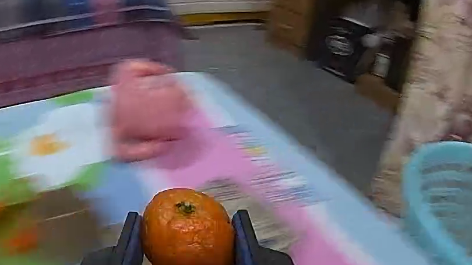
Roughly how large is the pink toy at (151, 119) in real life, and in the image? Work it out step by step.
Actual span: about 9.3 cm
Endpoints: (151, 62), (151, 156)
Apparent span = 156 - 62 = 94 px
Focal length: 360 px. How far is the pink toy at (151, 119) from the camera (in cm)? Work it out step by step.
Depth = focal length * actual span / apparent span = 360 * 9.3 / 94 = 35.6 cm
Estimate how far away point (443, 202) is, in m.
0.378
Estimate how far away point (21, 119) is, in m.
0.390
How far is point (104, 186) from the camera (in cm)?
31.1
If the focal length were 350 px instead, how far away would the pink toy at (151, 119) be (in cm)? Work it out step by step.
Depth = focal length * actual span / apparent span = 350 * 9.3 / 94 = 34.6 cm
